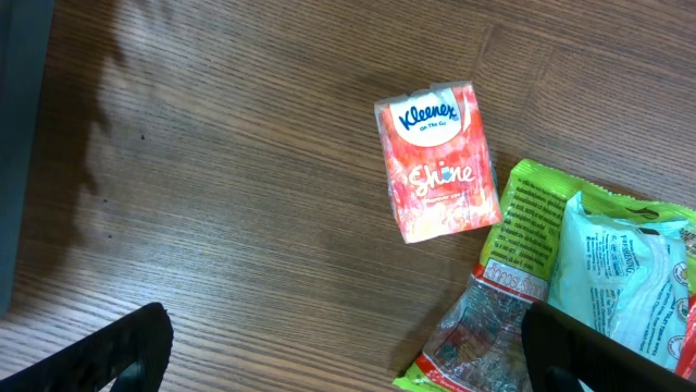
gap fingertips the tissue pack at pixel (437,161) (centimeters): 11
